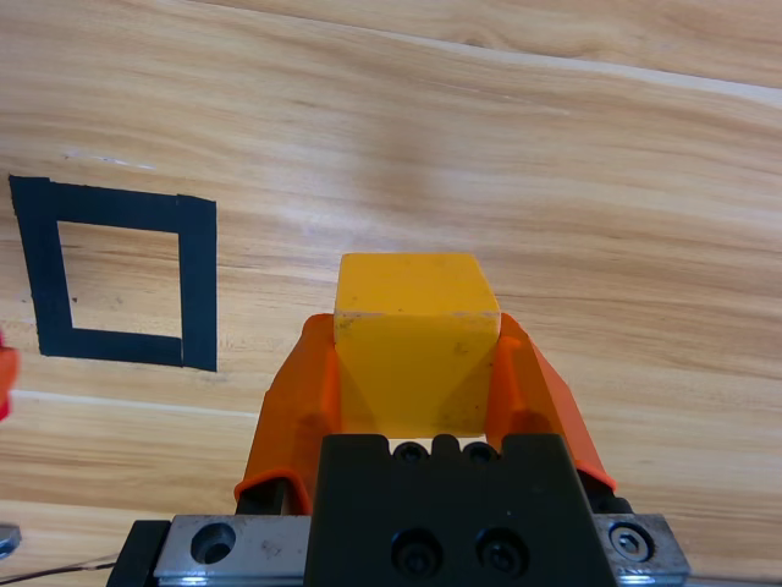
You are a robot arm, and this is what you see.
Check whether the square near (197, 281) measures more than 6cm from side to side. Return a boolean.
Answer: True
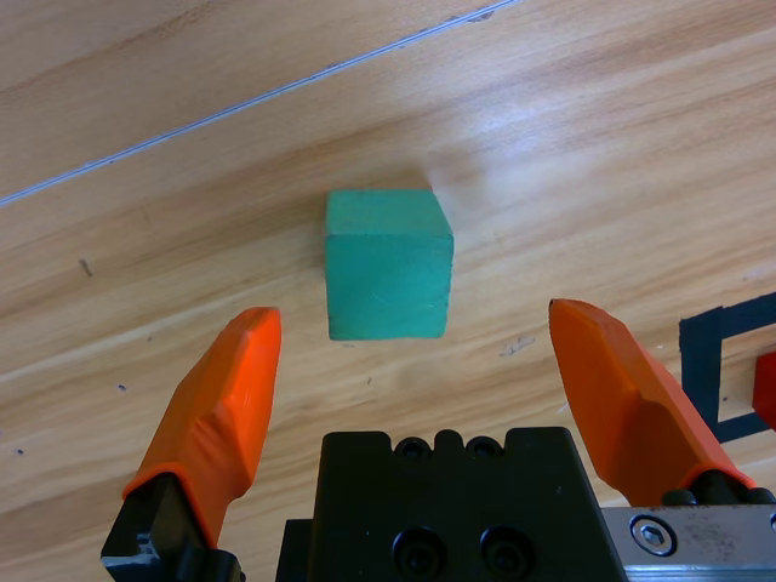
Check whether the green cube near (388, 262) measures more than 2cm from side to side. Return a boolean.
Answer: True
